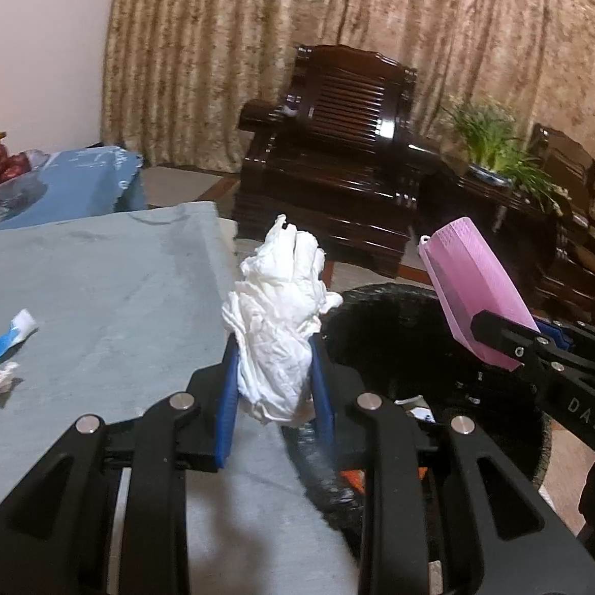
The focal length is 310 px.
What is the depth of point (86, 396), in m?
0.242
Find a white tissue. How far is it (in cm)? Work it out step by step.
Location: (274, 309)
Edges: (222, 306), (319, 330)
Size in pixels = √((319 - 222)² + (330 - 306)²) = 100 px
Real size ≈ 3.9 cm
Depth = focal length · real size / size in pixels = 310 · 3.9 / 100 = 12.1 cm
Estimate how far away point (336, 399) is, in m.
0.080
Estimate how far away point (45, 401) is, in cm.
22.4
